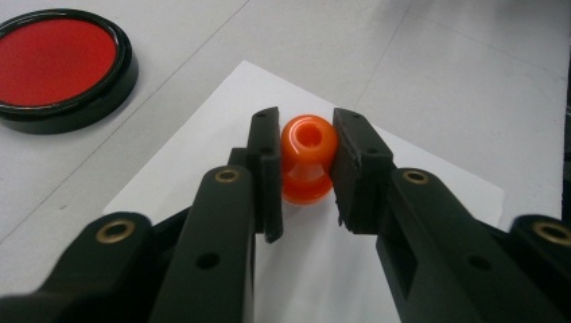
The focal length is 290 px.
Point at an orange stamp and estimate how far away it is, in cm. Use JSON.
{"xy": [307, 159], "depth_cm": 9.2}
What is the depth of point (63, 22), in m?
0.14
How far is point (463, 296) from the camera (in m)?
0.04
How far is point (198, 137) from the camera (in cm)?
13.4
